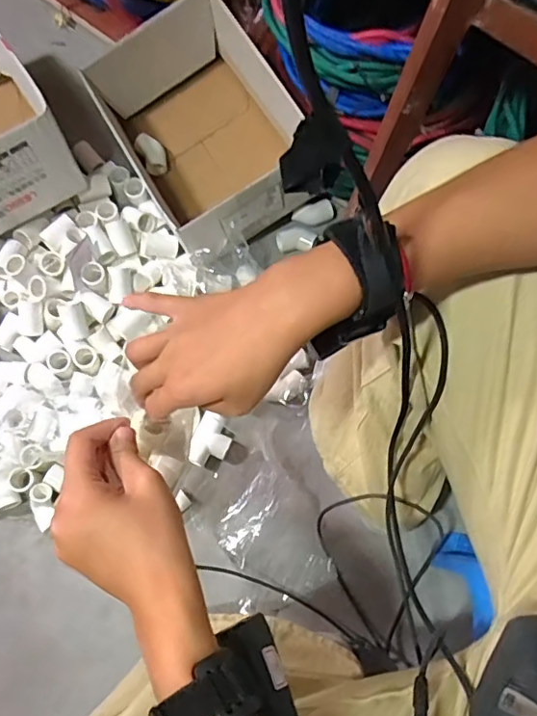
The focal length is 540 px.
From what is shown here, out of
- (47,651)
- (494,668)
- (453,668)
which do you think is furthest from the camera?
(47,651)

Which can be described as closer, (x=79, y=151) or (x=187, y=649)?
(x=187, y=649)

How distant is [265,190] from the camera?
73.9cm

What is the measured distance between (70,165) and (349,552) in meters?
0.639

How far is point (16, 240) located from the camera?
769mm

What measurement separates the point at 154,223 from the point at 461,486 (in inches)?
22.38

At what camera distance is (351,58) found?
697 millimetres

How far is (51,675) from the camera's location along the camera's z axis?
62.3cm

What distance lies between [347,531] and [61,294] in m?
0.510

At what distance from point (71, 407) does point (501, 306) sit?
55.3 cm

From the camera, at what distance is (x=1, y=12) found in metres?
0.903

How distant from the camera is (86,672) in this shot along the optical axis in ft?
2.063

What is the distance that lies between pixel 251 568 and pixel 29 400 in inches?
14.69

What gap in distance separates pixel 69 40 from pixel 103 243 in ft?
1.373

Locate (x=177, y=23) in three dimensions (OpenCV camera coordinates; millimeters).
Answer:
(-137, -483, 850)

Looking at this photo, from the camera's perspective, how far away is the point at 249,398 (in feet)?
1.140

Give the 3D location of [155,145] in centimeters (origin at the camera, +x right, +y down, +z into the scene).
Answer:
(-17.3, -31.3, 84.8)

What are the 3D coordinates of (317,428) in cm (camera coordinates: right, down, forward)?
(6.1, 9.5, 69.0)

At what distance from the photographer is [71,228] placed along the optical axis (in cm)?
76.6

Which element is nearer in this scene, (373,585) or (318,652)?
(318,652)

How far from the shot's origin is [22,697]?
1.996ft

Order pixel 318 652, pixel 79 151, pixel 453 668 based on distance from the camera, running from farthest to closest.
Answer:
pixel 79 151 → pixel 318 652 → pixel 453 668

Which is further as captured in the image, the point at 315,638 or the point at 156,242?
the point at 156,242
